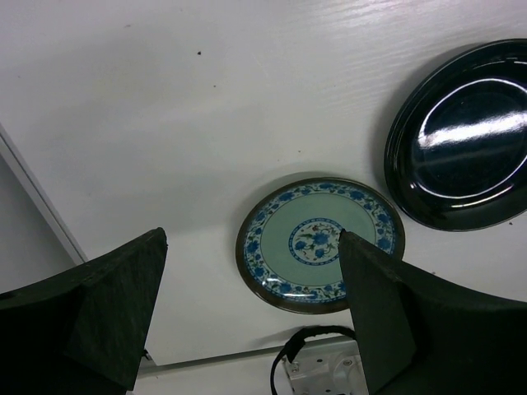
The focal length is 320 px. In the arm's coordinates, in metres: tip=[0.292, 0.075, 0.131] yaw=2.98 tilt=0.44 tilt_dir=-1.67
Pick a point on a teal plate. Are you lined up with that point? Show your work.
Teal plate: at (317, 243)
Going straight down, the gripper lands at: (262, 156)
Gap right in the picture ≈ 0.049 m
Gap up in the picture ≈ -0.085 m
Picture right, in the arm's axes = (cos(yaw), sin(yaw)) = (cos(2.98), sin(2.98)) = (-0.987, 0.161)
Picture up, in the arm's axes = (-sin(yaw), cos(yaw)) = (-0.161, -0.987)
Move = gap right * picture right + gap up * picture up = 0.049 * (-0.987, 0.161) + (-0.085) * (-0.161, -0.987) = (-0.035, 0.092) m
Target = tip + move = (0.292, 0.075) + (-0.035, 0.092) = (0.257, 0.167) m
Distance to move = sqrt((-0.035)^2 + 0.092^2) = 0.098 m
Lined up (within 0.02 m)? 0.098 >= 0.02, so no
